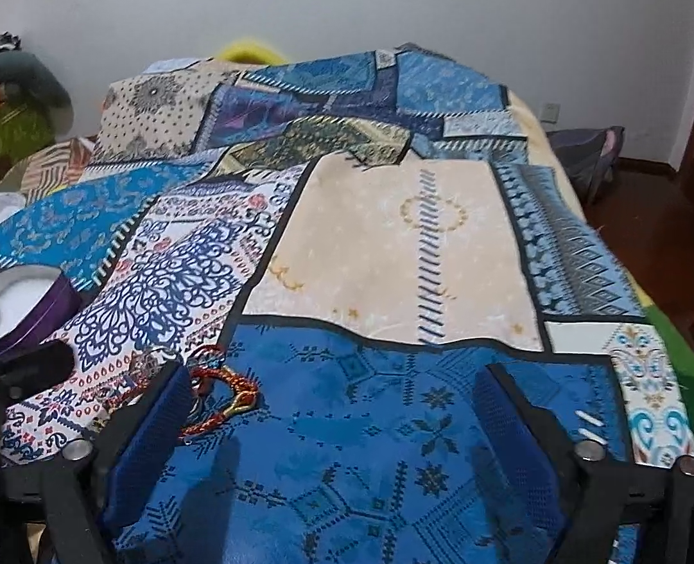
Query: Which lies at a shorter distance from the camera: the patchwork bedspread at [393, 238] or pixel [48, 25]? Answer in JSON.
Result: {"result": "patchwork bedspread at [393, 238]"}
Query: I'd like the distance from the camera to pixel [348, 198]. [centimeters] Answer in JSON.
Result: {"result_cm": 31.0}
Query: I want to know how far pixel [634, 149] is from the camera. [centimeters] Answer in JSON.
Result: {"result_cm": 153.1}
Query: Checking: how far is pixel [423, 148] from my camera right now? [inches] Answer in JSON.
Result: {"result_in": 17.5}
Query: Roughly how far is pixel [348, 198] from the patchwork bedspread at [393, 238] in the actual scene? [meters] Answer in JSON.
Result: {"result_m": 0.055}
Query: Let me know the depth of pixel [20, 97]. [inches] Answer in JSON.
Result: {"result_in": 43.7}
